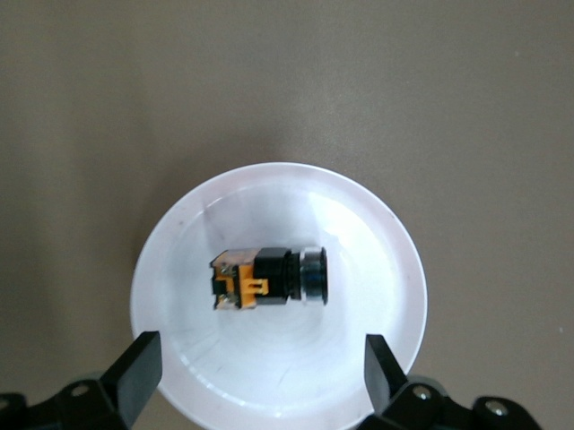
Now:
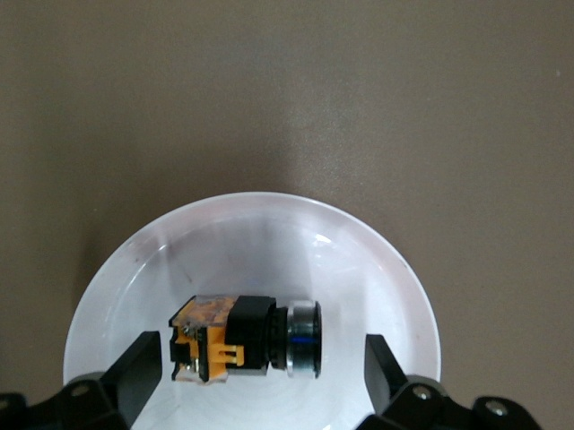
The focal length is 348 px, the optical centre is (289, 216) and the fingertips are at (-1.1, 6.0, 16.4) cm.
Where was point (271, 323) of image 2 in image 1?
[288, 263]
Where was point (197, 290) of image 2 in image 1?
[228, 246]
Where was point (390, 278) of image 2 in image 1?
[384, 230]
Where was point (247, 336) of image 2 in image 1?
[269, 272]
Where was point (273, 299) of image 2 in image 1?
[289, 249]
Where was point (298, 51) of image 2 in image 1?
[299, 50]
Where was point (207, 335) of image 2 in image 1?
[239, 272]
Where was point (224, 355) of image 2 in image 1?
[253, 287]
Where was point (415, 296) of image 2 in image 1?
[404, 243]
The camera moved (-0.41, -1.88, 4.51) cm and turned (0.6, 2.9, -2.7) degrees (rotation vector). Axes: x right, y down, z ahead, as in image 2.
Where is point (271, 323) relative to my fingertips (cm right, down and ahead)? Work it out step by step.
In image 1: (288, 263)
Lens distortion: small
With the camera's turn undone = (288, 263) rotated by (-0.6, -2.9, 2.7) degrees = (268, 266)
Shift in y = 266 - 323 = -57 px
Pixels from centre = 266 - 216 = 50 px
Depth = (focal length * move down - pixels from centre * move ahead) / shift = (348 * (-1.88) - 50 * 4.51) / (-57) = (-654.24 - 225.5) / (-57) = -879.74 / (-57) = 15.4 cm
Right of the camera = (x - centre x) * depth / focal length = (271 - 289) * 15.4 / 348 = -0.8 cm
Down from the camera = (y - centre y) * depth / focal length = (323 - 216) * 15.4 / 348 = 4.7 cm
Offset = (right, down, depth) - fingertips = (-0.8, 4.7, 15.4) - (-1.1, 6.0, 16.4) = (0.3, -1.3, -1.0) cm
If I closed now, would that point be between the fingertips? maybe
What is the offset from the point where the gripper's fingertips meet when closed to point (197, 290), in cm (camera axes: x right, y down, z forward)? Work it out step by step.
In image 1: (228, 246)
Lens distortion: small
With the camera's turn undone = (228, 246) rotated by (-0.6, -2.9, 2.7) degrees = (208, 247)
Shift in y = 247 - 290 = -43 px
Pixels from centre = 247 - 216 = 31 px
Depth = (focal length * move down - pixels from centre * move ahead) / shift = (348 * (-1.88) - 31 * 4.51) / (-43) = (-654.24 - 139.81) / (-43) = -794.05 / (-43) = 18.5 cm
Right of the camera = (x - centre x) * depth / focal length = (197 - 289) * 18.5 / 348 = -4.9 cm
Down from the camera = (y - centre y) * depth / focal length = (290 - 216) * 18.5 / 348 = 3.9 cm
Offset = (right, down, depth) - fingertips = (-4.9, 3.9, 18.5) - (-1.1, 6.0, 16.4) = (-3.8, -2.1, 2.1) cm
If I closed now, would that point be between the fingertips? no
